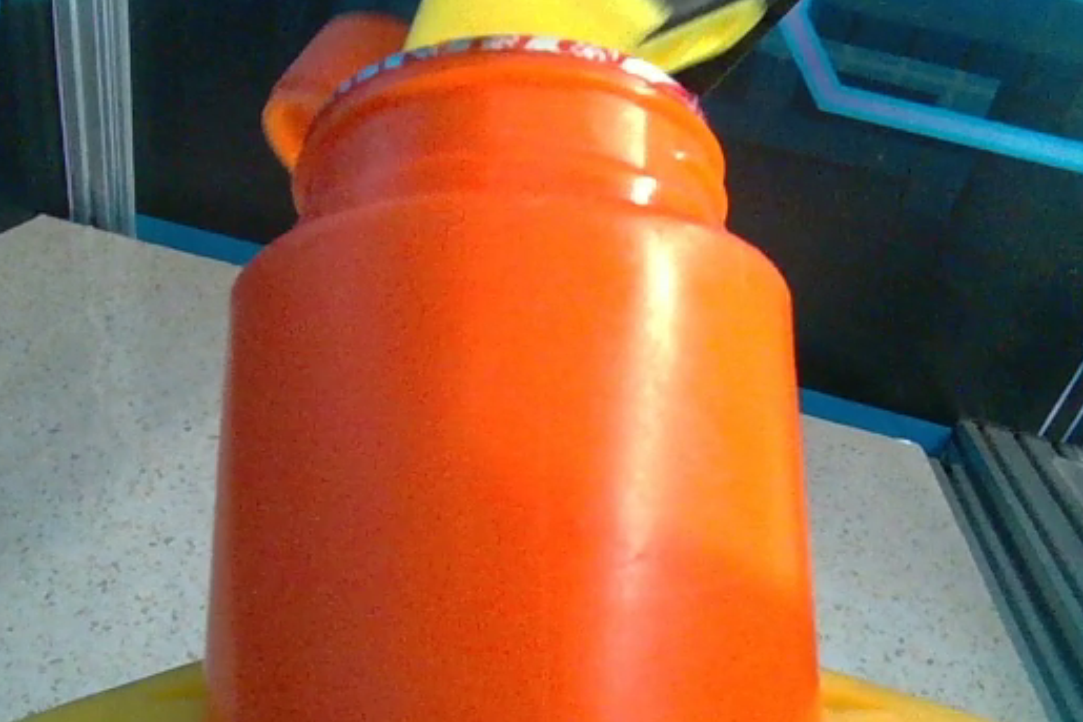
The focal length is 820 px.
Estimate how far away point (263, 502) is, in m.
0.057
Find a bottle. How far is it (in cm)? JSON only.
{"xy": [501, 531], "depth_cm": 5.0}
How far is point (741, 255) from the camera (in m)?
0.062
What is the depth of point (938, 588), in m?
0.457
